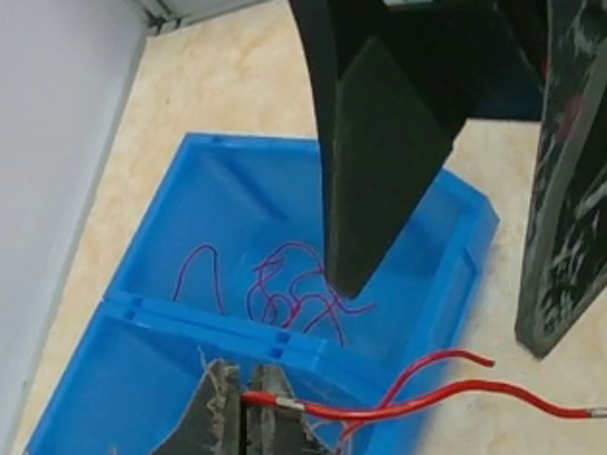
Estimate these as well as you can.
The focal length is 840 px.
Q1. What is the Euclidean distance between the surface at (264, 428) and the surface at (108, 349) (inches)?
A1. About 20.6 inches, straight-line.

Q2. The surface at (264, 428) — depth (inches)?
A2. Depth: 4.3 inches.

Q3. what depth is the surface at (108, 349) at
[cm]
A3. Depth: 60.9 centimeters.

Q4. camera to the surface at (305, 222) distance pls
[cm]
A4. 69.9 centimeters or so.

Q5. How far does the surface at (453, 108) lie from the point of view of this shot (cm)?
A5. Around 29.3 centimeters.

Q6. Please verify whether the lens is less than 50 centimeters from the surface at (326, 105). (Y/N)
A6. Y

